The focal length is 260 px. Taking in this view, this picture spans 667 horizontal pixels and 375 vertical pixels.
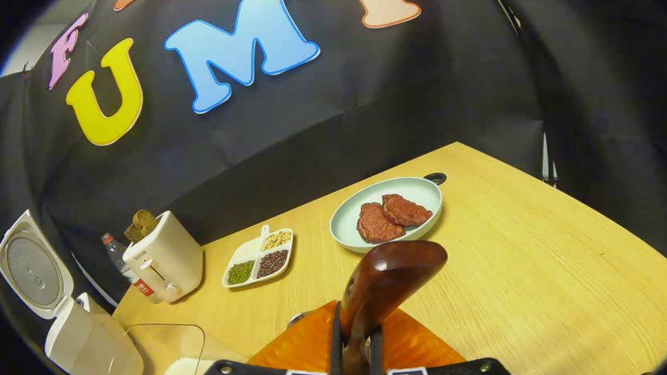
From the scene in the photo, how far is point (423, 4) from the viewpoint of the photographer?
46.5 centimetres

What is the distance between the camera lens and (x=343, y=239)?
1.326 feet

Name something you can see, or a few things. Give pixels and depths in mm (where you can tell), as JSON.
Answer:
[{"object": "dark wooden spoon", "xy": [392, 272], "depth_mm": 75}, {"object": "white toaster", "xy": [168, 260], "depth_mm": 434}, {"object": "water bottle", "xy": [117, 260]}, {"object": "clear glass container", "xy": [160, 372]}, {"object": "wooden table", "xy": [560, 300]}, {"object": "cooker", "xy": [80, 336]}]

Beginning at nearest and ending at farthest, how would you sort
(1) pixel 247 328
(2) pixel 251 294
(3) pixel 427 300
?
1. (3) pixel 427 300
2. (1) pixel 247 328
3. (2) pixel 251 294

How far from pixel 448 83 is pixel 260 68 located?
1.474 feet

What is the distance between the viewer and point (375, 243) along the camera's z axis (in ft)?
1.21

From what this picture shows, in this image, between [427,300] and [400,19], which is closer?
[427,300]

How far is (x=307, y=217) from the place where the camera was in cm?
56.3

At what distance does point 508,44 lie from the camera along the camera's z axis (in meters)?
0.49

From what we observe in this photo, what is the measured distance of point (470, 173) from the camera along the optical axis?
1.409 ft

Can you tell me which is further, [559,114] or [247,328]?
[559,114]

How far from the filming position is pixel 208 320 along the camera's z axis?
36.4cm

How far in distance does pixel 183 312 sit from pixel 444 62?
2.861 ft

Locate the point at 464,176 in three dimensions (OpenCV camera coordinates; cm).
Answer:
(23.8, -2.4, 42.7)

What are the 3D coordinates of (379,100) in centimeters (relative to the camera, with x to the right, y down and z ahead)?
(10.4, -22.8, 56.0)

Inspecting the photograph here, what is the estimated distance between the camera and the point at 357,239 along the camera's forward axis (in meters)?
0.40

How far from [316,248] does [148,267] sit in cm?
35.6

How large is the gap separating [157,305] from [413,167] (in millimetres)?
739
